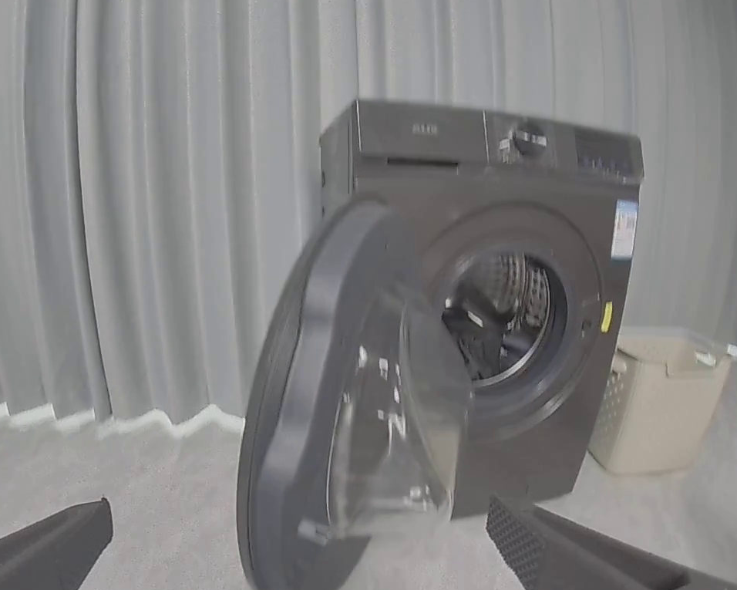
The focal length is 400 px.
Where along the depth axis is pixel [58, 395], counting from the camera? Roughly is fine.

39 inches

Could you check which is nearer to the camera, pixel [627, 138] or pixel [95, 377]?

Pixel [627, 138]

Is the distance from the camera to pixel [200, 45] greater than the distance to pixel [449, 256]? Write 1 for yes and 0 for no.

1

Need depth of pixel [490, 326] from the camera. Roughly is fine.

37 inches

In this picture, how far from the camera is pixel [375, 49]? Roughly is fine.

40 inches

